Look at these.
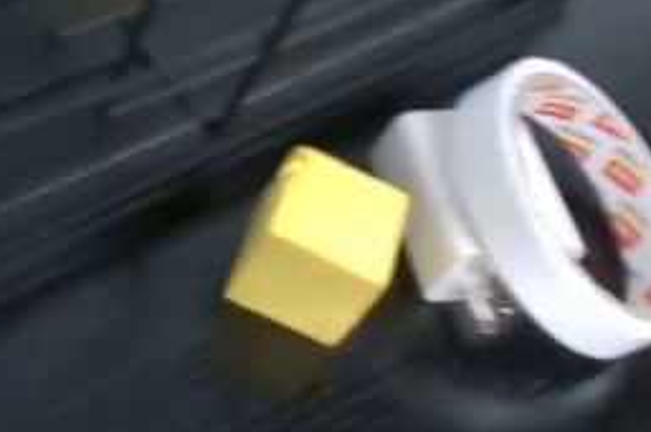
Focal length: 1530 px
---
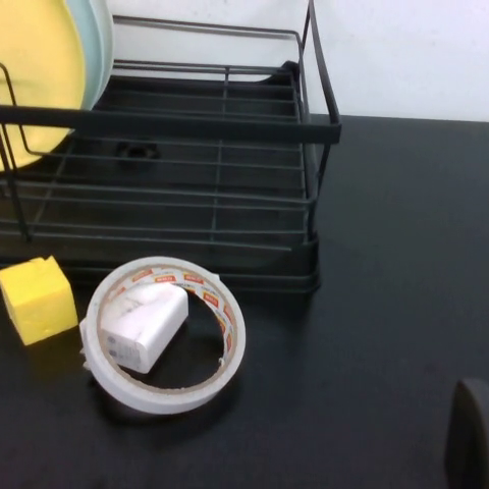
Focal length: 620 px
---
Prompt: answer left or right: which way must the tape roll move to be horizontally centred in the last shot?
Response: right

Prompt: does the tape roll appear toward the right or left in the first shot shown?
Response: right

